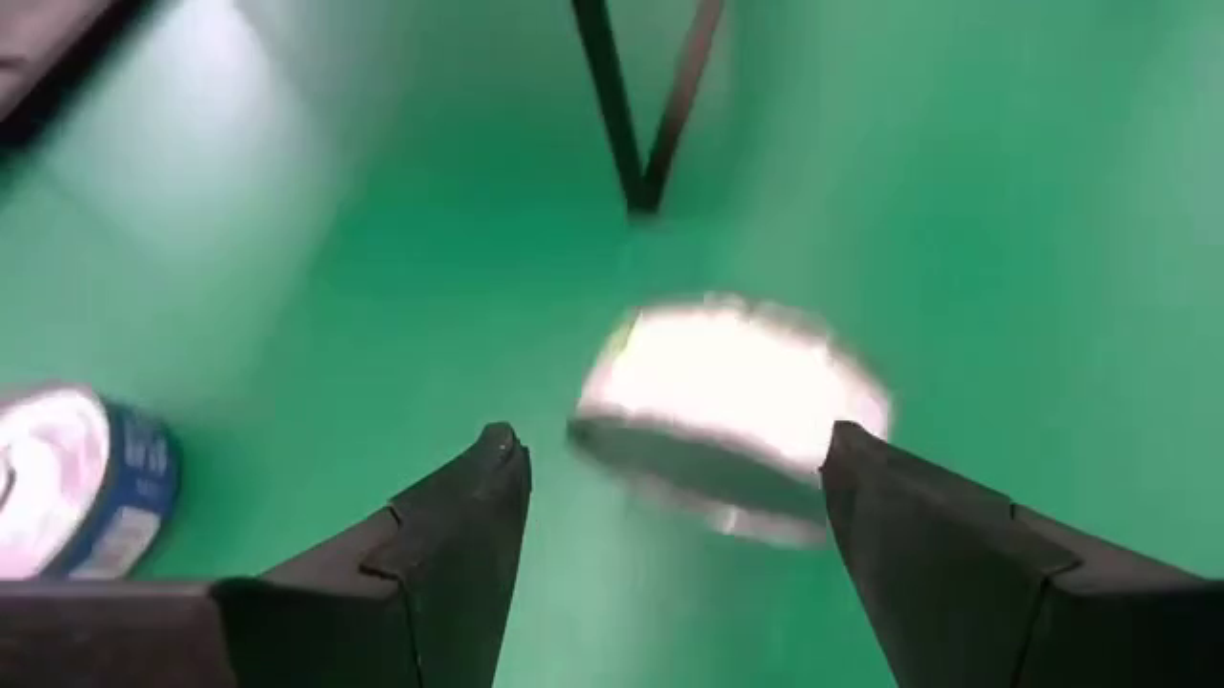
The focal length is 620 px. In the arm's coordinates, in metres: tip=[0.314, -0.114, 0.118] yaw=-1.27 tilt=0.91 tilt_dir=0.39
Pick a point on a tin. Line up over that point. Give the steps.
Tin: pixel (727, 413)
Spot straight below the gripper: (689, 585)
Error right in the image ≈ 0.012 m
Error up in the image ≈ 0.018 m
Image right, in the arm's axes = (cos(yaw), sin(yaw)) = (cos(-1.27), sin(-1.27)) = (0.296, -0.955)
Image up, in the arm's axes = (-sin(yaw), cos(yaw)) = (0.955, 0.296)
Move = error right × image right + error up × image up = 0.012 × (0.296, -0.955) + 0.018 × (0.955, 0.296) = (0.021, -0.006) m
Goal = tip + move = (0.314, -0.114) + (0.021, -0.006) = (0.335, -0.120) m
Length of the move = √(0.021² + (-0.006)²) = 0.022 m
Lined up to begin with (within 0.02 m)? 0.022 ≥ 0.02, so no
